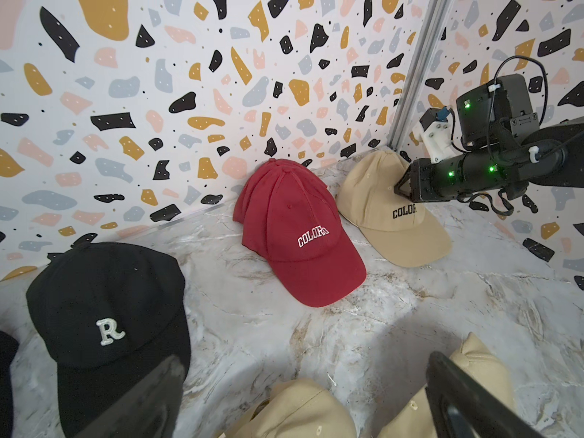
> From the black cap at <106, 295>, in which camera directions and by how much does the red cap at <293, 230> lie? Left/right, up/down, forward/back please. Give it in centimetres. Positive means right and up and forward. Answer in JSON.
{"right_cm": 24.0, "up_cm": 7.8, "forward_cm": 10.2}
> If the robot picked up the corner tan cap at <398, 225>, would it need to carry it left or right to reach the red cap at <293, 230>? Answer in JSON.
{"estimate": "left"}
> To get the black cap at <106, 295> onto the corner tan cap at <398, 225>, is the required image direction down or up? Answer in JSON.
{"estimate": "up"}
> Is a 16 cm forward movement of the gripper going to undershoot the corner tan cap at <398, 225> with the fingertips? Answer in JSON.
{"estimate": true}
